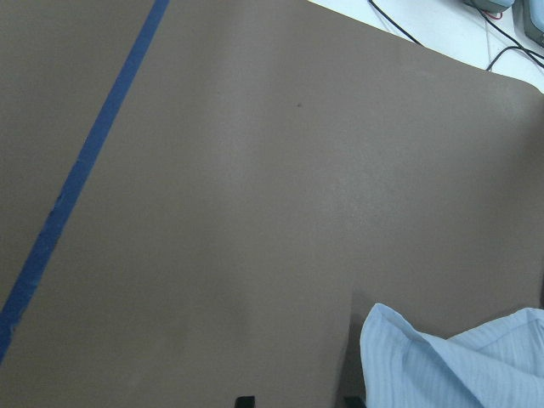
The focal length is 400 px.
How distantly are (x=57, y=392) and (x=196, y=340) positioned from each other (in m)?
0.068

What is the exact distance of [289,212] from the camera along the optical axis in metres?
0.258

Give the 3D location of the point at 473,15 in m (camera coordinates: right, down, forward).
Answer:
(0.306, -0.291, 0.600)

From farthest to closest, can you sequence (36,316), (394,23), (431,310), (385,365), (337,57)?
(394,23) → (337,57) → (431,310) → (385,365) → (36,316)

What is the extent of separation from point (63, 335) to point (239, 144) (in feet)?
0.497

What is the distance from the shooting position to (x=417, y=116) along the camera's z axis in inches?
12.91

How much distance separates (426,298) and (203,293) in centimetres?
14.6

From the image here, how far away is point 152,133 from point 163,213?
0.185 feet

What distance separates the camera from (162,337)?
0.207 meters

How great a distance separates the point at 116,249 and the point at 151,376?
2.74 inches

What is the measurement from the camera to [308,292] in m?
0.240

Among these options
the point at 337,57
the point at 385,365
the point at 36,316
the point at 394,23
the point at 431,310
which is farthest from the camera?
the point at 394,23

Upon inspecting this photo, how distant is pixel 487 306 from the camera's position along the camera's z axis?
272mm

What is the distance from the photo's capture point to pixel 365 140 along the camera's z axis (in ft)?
0.988

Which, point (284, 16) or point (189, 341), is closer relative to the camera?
point (189, 341)

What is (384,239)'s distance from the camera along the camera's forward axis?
271 millimetres

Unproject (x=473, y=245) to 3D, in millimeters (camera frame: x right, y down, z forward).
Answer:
(148, 29, 290)

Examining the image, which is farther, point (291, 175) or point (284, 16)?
point (284, 16)

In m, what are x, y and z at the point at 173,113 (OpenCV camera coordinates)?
(-0.066, -0.062, 0.264)

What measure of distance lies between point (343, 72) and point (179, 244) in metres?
0.198

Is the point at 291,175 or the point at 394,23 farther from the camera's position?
the point at 394,23

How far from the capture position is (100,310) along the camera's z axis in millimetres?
204

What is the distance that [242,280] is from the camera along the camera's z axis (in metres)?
0.231
